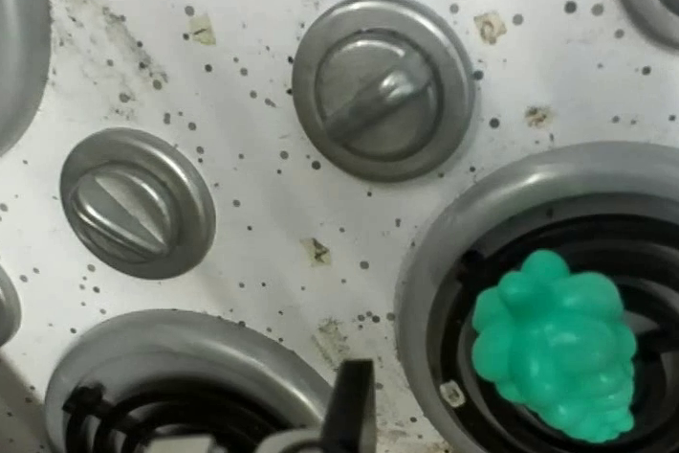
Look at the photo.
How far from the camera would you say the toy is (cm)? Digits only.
16.7
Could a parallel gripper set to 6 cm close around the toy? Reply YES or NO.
YES
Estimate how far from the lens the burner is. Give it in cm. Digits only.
19.7
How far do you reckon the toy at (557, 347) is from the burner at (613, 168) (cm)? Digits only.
6.0
